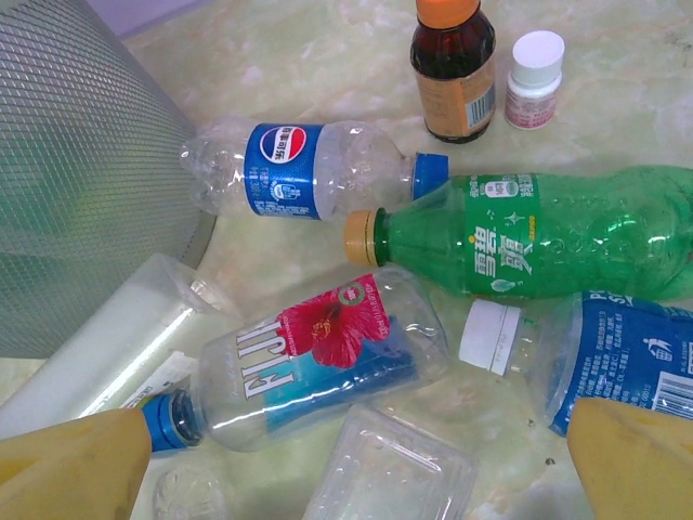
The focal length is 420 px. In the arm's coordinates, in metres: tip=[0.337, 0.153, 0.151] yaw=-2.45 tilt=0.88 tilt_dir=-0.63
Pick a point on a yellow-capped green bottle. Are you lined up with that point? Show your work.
Yellow-capped green bottle: pixel (543, 235)
Spot straight below the gripper: (421, 433)
Offset right in the image ≈ 0.058 m
Offset up in the image ≈ 0.075 m
Image right, in the arm's axes = (cos(yaw), sin(yaw)) = (cos(-2.45), sin(-2.45)) = (-0.770, -0.638)
Image up, in the arm's axes = (-sin(yaw), cos(yaw)) = (0.638, -0.770)
Move = offset right × image right + offset up × image up = 0.058 × (-0.770, -0.638) + 0.075 × (0.638, -0.770) = (0.003, -0.095) m
Target = tip + move = (0.337, 0.153) + (0.003, -0.095) = (0.340, 0.058) m
Length of the move = √(0.003² + (-0.095)²) = 0.095 m
Lined up (within 0.02 m)? 0.095 ≥ 0.02, so no
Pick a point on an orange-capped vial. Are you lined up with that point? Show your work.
Orange-capped vial: pixel (453, 46)
Spot straight below the gripper: (421, 433)
Offset right in the image ≈ 0.036 m
Offset up in the image ≈ 0.173 m
Image right, in the arm's axes = (cos(yaw), sin(yaw)) = (cos(-2.45), sin(-2.45)) = (-0.770, -0.638)
Image up, in the arm's axes = (-sin(yaw), cos(yaw)) = (0.638, -0.770)
Move = offset right × image right + offset up × image up = 0.036 × (-0.770, -0.638) + 0.173 × (0.638, -0.770) = (0.083, -0.156) m
Target = tip + move = (0.337, 0.153) + (0.083, -0.156) = (0.420, -0.003) m
Length of the move = √(0.083² + (-0.156)²) = 0.177 m
Lined up (within 0.02 m)? 0.177 ≥ 0.02, so no
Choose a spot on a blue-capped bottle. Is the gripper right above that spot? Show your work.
Blue-capped bottle: pixel (318, 172)
Spot straight below the gripper: (421, 433)
Offset right in the image ≈ -0.042 m
Offset up in the image ≈ 0.132 m
Image right, in the arm's axes = (cos(yaw), sin(yaw)) = (cos(-2.45), sin(-2.45)) = (-0.770, -0.638)
Image up, in the arm's axes = (-sin(yaw), cos(yaw)) = (0.638, -0.770)
Move = offset right × image right + offset up × image up = -0.042 × (-0.770, -0.638) + 0.132 × (0.638, -0.770) = (0.117, -0.075) m
Target = tip + move = (0.337, 0.153) + (0.117, -0.075) = (0.454, 0.078) m
Length of the move = √(0.117² + (-0.075)²) = 0.139 m
Lined up (within 0.02 m)? 0.139 ≥ 0.02, so no
